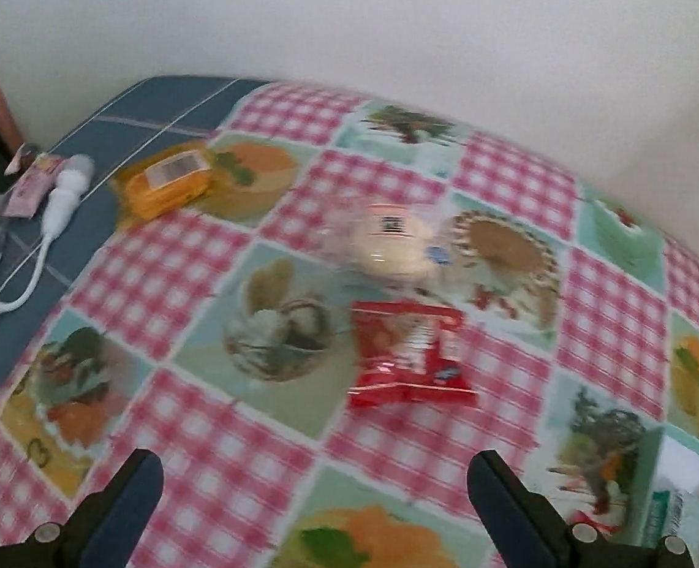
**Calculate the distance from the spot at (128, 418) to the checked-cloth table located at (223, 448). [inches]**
roughly 2.7 in

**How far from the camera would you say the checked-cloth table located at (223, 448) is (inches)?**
roughly 7.7 in

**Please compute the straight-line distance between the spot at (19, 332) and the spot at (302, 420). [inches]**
roughly 10.4 in

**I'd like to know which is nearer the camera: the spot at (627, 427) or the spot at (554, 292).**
the spot at (627, 427)

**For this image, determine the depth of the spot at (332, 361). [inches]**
roughly 9.1 in

